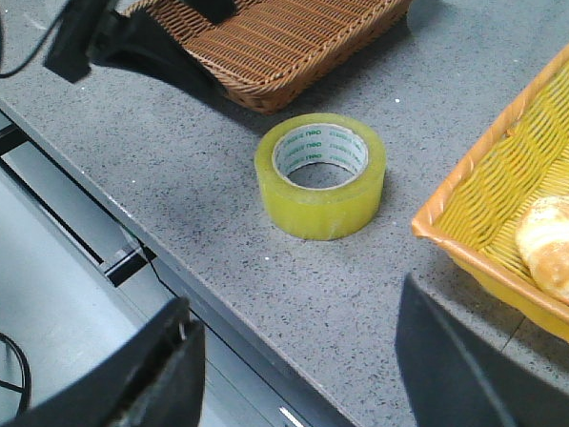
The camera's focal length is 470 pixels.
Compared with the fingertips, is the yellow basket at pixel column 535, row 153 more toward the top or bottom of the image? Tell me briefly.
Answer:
The yellow basket at pixel column 535, row 153 is nearer the top of the image than the fingertips.
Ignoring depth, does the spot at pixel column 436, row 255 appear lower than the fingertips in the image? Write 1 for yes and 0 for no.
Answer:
0.
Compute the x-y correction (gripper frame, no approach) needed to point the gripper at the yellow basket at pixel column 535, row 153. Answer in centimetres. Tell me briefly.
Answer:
It's 20.8 cm right and 3.5 cm down.
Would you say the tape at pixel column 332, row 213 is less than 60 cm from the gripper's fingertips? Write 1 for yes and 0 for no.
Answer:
1
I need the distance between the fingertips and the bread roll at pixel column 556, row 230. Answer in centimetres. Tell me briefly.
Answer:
I estimate 26.7 cm.
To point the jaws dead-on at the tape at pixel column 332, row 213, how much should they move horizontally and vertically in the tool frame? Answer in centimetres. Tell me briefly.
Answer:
It's 3.0 cm right and 6.8 cm down.
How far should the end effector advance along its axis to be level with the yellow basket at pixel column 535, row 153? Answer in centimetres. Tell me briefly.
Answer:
Looks like 30.0 cm.
